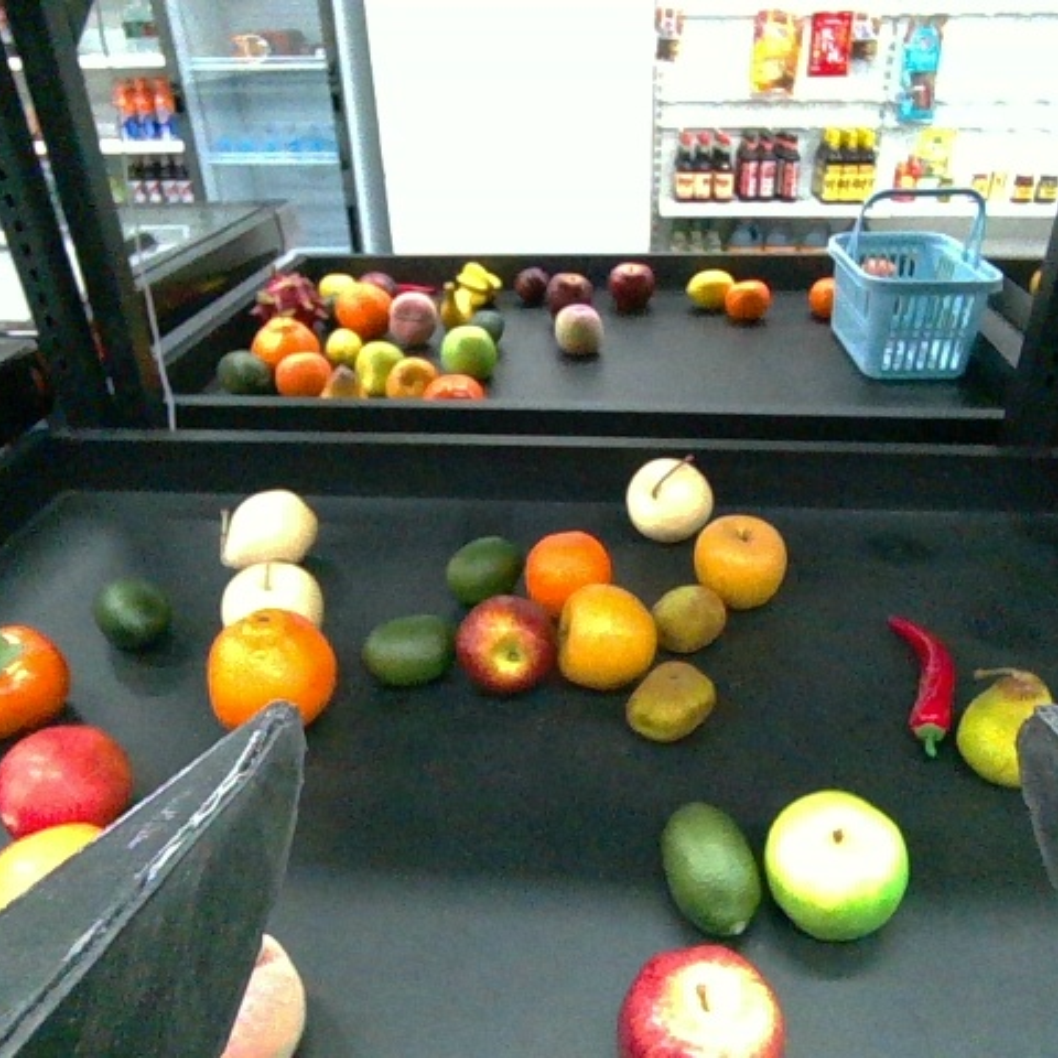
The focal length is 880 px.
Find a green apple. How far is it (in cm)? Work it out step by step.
Position in the image: (834, 854)
Edges: (836, 792), (836, 940)
Apparent size = 940 - 792 = 148 px
Real size ≈ 8.4 cm
Distance from the camera = focal length · real size / apparent size = 880 · 8.4 / 148 = 49.9 cm
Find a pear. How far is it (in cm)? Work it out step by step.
Position in the image: (270, 527)
Edges: (223, 531), (315, 524)
Apparent size = √((315 - 223)² + (531 - 524)²) = 92 px
Real size ≈ 8.7 cm
Distance from the camera = focal length · real size / apparent size = 880 · 8.7 / 92 = 83.2 cm
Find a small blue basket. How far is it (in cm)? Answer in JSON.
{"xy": [907, 325], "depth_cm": 135.4}
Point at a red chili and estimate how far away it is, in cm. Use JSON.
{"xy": [931, 715], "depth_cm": 66.4}
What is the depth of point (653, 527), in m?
0.925
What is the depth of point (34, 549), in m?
0.919
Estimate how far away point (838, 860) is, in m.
0.510
